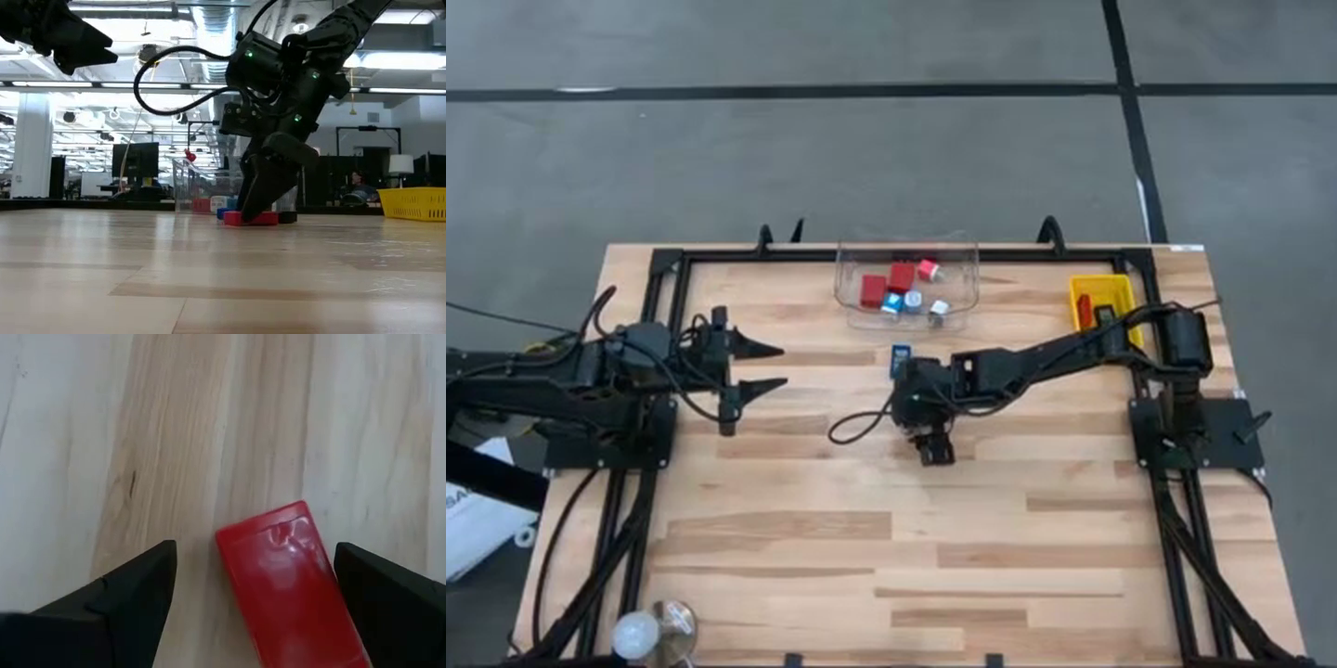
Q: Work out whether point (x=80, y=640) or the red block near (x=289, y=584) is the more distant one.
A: the red block near (x=289, y=584)
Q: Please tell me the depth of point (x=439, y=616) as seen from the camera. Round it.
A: 6 cm
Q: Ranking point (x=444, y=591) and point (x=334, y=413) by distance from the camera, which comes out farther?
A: point (x=334, y=413)
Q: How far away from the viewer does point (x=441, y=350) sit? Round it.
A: 13 cm
